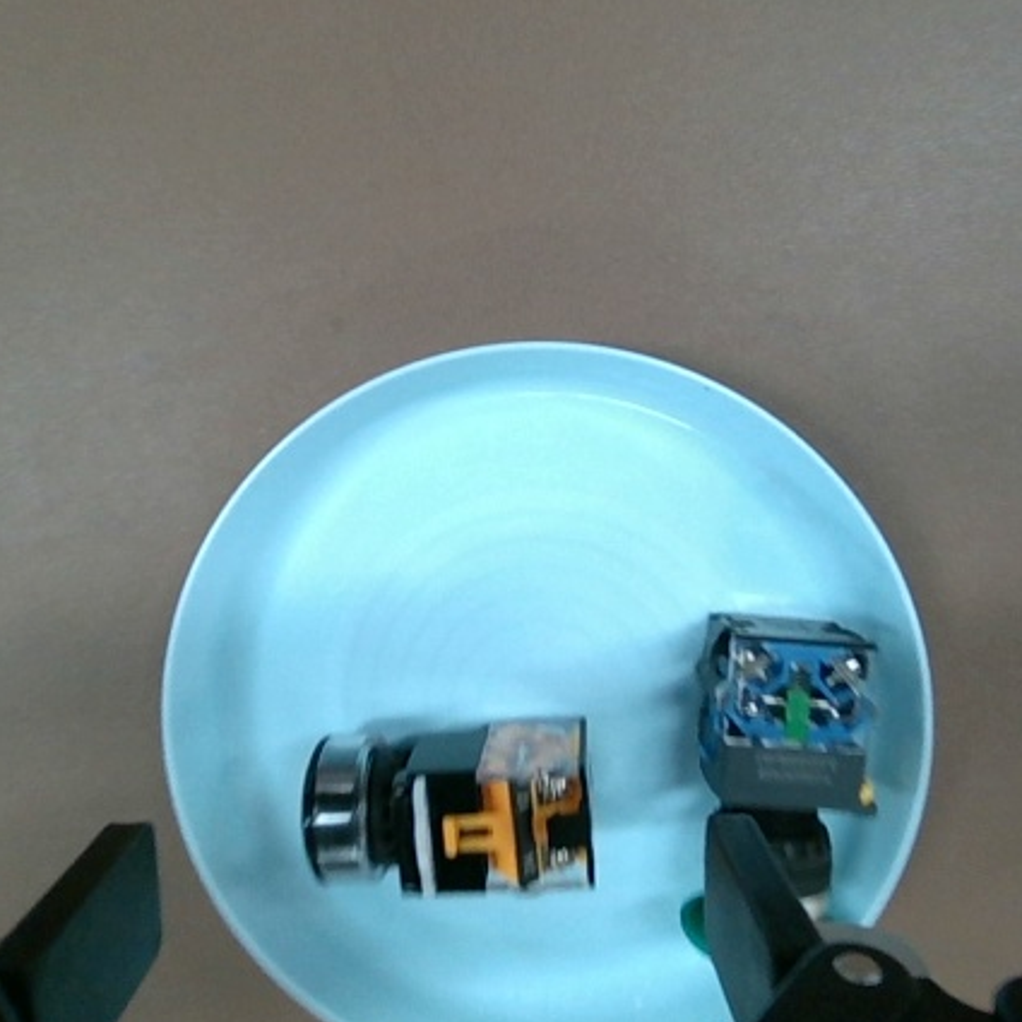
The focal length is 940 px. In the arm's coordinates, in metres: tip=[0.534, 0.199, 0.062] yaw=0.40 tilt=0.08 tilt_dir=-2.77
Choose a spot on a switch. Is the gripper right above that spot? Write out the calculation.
Switch: at (453, 804)
Going straight down, the gripper lands at: (479, 701)
Offset right in the picture ~ -0.003 m
Offset up in the picture ~ -0.012 m
Picture right, in the arm's axes = (cos(yaw), sin(yaw)) = (cos(0.40), sin(0.40)) = (0.921, 0.389)
Picture up, in the arm's axes = (-sin(yaw), cos(yaw)) = (-0.389, 0.921)
Move = offset right * picture right + offset up * picture up = -0.003 * (0.921, 0.389) + (-0.012) * (-0.389, 0.921) = (0.002, -0.012) m
New position = tip + move = (0.534, 0.199) + (0.002, -0.012) = (0.536, 0.187) m
Length of the move = sqrt(0.002**2 + (-0.012)**2) = 0.012 m
Lined up (within 0.02 m)? 0.012 < 0.02, so yes
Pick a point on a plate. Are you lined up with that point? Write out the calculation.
Plate: at (513, 523)
Going straight down, the gripper lands at: (479, 701)
Offset right in the picture ~ 0.010 m
Offset up in the picture ~ 0.047 m
Picture right, in the arm's axes = (cos(yaw), sin(yaw)) = (cos(0.40), sin(0.40)) = (0.921, 0.389)
Picture up, in the arm's axes = (-sin(yaw), cos(yaw)) = (-0.389, 0.921)
Move = offset right * picture right + offset up * picture up = 0.010 * (0.921, 0.389) + 0.047 * (-0.389, 0.921) = (-0.009, 0.047) m
New position = tip + move = (0.534, 0.199) + (-0.009, 0.047) = (0.525, 0.246) m
Length of the move = sqrt((-0.009)**2 + 0.047**2) = 0.048 m
Lined up (within 0.02 m)? 0.048 >= 0.02, so no
